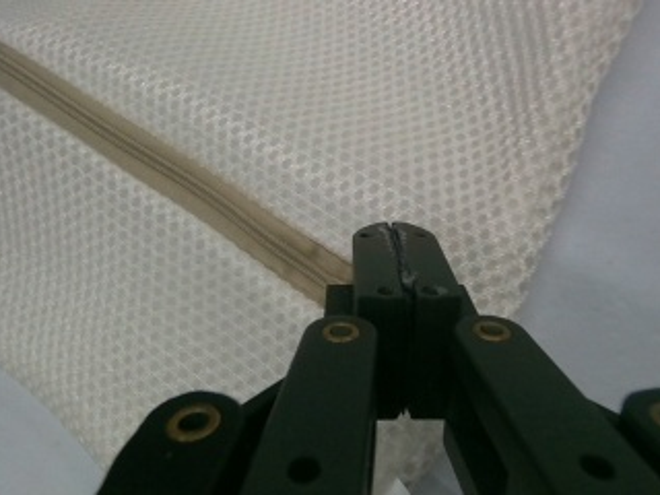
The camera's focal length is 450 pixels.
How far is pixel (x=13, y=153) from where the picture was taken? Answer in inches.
5.5
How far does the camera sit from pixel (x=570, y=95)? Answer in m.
0.103
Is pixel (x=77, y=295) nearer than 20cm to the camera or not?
yes
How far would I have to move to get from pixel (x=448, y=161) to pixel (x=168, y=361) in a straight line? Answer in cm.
8.5
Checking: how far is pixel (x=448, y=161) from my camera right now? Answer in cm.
11.1
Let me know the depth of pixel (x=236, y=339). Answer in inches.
4.2
